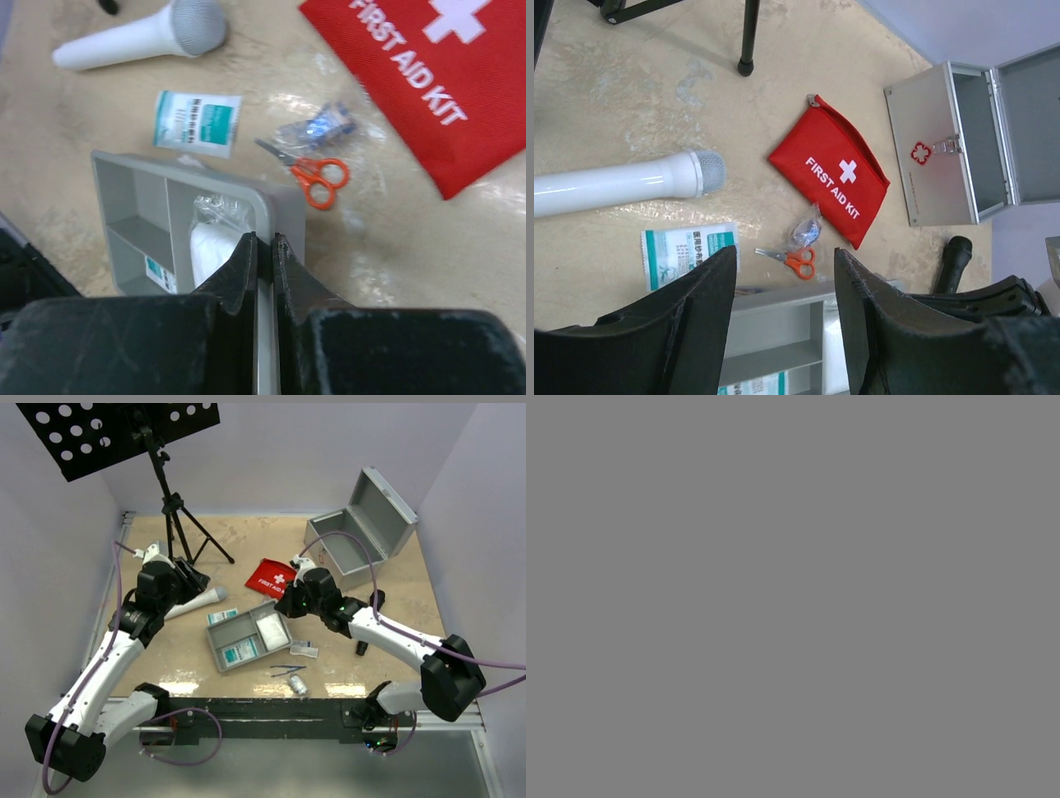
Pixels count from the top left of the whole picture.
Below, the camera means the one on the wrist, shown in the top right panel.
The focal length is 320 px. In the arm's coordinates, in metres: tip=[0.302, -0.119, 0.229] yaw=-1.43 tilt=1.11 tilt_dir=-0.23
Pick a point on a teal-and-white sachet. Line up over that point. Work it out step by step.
Teal-and-white sachet: pixel (686, 254)
Going straight down, the gripper lands at: (664, 248)
Gap right in the image ~ 0.021 m
Gap up in the image ~ -0.006 m
Image right, in the arm's axes = (cos(yaw), sin(yaw)) = (cos(-1.43), sin(-1.43)) = (0.140, -0.990)
Image up, in the arm's axes = (-sin(yaw), cos(yaw)) = (0.990, 0.140)
Move = gap right * image right + gap up * image up = 0.021 * (0.140, -0.990) + (-0.006) * (0.990, 0.140) = (-0.003, -0.022) m
Goal = tip + move = (0.302, -0.119) + (-0.003, -0.022) = (0.299, -0.141) m
Distance to move = sqrt((-0.003)**2 + (-0.022)**2) = 0.022 m
Lined up before moving (within 0.02 m)? 0.022 >= 0.02, so no
